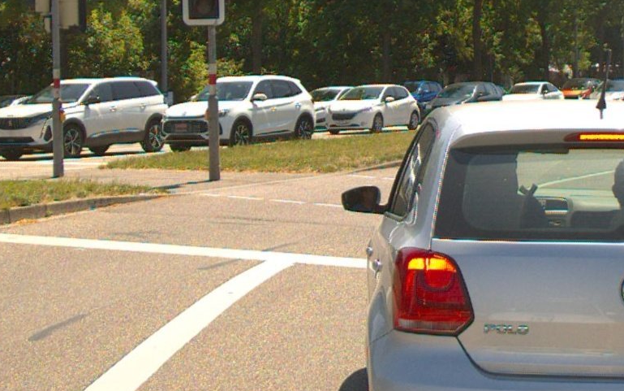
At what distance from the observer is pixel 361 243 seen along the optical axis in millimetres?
12844

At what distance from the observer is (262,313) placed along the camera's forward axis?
8961 millimetres

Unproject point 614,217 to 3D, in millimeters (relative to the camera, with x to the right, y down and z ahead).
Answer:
(967, 69, 4161)

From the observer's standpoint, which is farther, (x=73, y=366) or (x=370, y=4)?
(x=370, y=4)

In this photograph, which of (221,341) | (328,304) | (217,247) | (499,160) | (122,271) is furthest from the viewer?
(217,247)

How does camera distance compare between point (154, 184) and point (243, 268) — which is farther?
point (154, 184)

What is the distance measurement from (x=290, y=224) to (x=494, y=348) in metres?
10.3

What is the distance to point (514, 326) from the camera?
13.0 feet

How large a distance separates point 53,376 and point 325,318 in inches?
91.1

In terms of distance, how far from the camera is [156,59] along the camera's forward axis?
165 feet

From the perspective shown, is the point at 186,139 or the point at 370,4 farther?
the point at 370,4

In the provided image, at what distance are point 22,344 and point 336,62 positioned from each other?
178ft

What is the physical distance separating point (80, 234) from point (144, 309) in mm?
4494

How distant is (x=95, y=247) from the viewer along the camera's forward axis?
490 inches

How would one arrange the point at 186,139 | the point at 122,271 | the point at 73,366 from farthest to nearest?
the point at 186,139
the point at 122,271
the point at 73,366

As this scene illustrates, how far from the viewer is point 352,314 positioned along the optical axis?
29.4 feet

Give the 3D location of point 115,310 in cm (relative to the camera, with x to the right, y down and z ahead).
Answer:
(-134, 74, 913)

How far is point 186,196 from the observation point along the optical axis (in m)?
17.3

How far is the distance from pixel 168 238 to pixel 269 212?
2387mm

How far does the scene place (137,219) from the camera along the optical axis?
14.9m

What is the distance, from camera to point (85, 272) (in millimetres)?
10818

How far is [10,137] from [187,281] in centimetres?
1818

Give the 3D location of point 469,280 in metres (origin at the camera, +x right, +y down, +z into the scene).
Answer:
(0.49, 0.25, 4.05)
